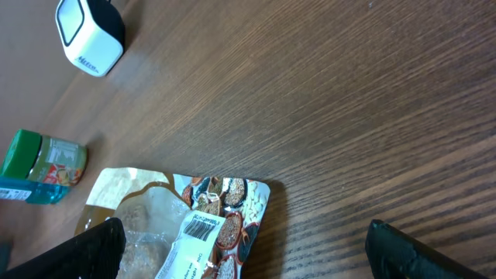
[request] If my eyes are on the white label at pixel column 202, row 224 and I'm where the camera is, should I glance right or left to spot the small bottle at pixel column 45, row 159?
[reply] Left.
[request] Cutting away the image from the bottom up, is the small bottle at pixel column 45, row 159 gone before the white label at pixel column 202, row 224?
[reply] No.
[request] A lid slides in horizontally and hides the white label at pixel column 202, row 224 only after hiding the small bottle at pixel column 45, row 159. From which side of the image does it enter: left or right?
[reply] Left.
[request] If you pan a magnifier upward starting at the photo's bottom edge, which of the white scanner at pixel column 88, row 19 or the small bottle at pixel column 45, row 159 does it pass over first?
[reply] The small bottle.
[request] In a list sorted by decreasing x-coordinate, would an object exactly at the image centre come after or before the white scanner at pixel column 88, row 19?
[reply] Before.
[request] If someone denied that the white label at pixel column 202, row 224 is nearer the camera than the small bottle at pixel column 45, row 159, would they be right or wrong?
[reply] Wrong.
